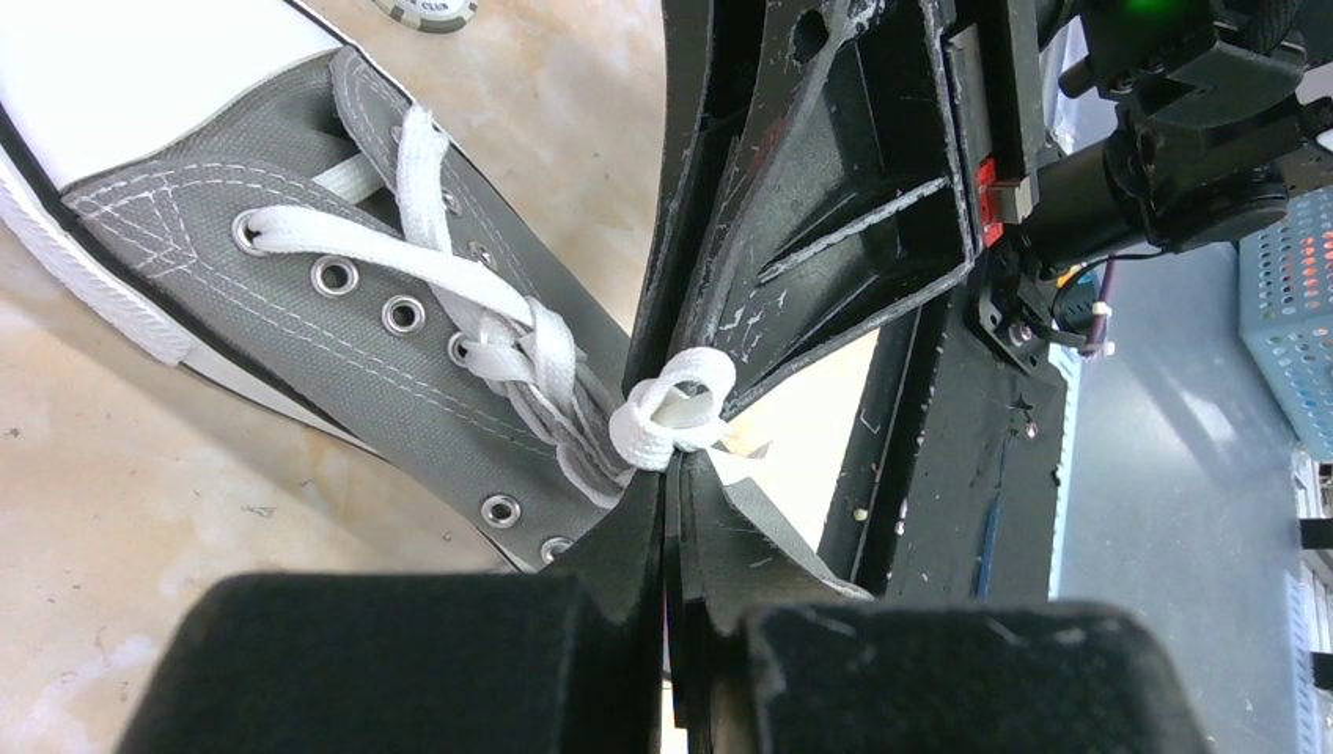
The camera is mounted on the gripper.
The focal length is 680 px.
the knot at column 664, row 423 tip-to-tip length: 3 cm
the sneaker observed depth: 14 cm
